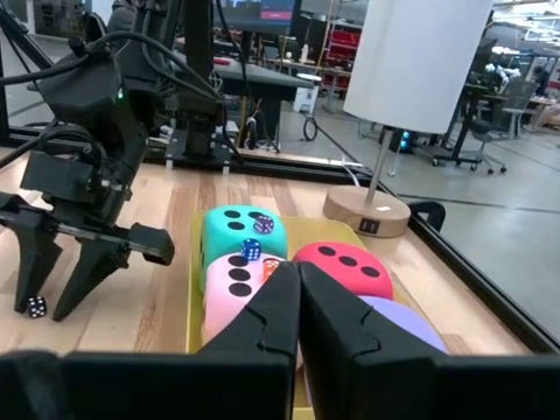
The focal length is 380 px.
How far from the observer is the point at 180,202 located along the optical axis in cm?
58.5

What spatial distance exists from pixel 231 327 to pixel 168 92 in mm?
376

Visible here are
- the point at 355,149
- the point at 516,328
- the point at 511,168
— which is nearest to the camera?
the point at 516,328

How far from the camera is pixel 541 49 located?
4853 millimetres

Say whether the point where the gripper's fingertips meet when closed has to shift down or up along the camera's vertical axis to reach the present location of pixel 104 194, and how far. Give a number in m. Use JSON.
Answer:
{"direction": "up", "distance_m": 0.034}

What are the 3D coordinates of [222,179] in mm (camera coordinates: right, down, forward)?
(-108, -57, 708)

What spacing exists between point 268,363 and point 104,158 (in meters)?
0.349

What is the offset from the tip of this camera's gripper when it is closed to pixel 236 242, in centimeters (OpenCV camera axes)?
(-4.6, 1.0, 24.0)

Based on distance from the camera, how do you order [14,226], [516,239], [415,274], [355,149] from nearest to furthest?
1. [14,226]
2. [415,274]
3. [516,239]
4. [355,149]

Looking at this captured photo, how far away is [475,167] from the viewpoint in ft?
15.428

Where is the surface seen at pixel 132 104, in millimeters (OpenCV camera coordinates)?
(-145, -103, 367)

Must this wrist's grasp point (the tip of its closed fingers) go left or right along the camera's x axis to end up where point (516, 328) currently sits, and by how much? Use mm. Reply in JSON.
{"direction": "right", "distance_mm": 258}

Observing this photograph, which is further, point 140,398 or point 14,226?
point 14,226

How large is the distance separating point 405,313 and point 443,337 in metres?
0.148

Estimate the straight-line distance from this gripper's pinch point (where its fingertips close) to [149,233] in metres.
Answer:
0.257

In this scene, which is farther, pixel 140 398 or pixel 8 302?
pixel 8 302

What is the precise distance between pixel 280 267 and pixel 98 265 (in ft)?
0.951

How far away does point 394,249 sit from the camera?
0.577m

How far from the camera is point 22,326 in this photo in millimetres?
309

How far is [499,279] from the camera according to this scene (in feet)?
7.696

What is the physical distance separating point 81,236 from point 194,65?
37.6cm

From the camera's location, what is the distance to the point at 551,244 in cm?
300.3

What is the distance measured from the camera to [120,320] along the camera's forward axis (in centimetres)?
33.8

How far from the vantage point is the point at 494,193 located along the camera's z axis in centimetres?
386.9

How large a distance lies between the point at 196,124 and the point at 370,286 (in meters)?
0.510

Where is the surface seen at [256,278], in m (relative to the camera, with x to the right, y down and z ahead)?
(-0.019, 0.053, 0.294)

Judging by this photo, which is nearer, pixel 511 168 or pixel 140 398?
pixel 140 398
